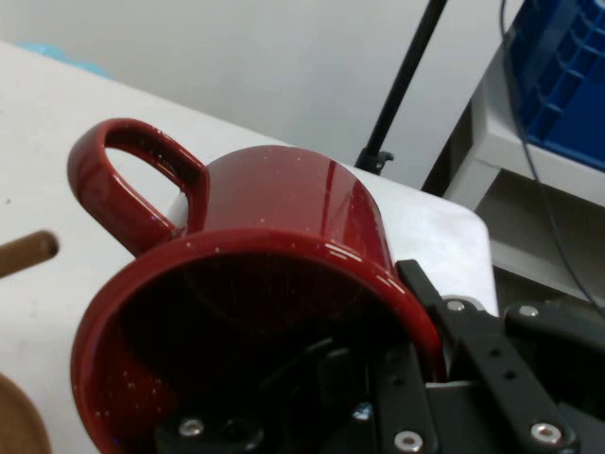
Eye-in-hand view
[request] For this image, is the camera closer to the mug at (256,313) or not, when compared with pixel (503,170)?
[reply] yes
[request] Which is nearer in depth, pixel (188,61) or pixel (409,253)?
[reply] Pixel (409,253) is the nearer one.
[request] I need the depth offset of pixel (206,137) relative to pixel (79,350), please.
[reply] by 40.4 centimeters
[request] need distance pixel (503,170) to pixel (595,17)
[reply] About 60.0 centimeters.
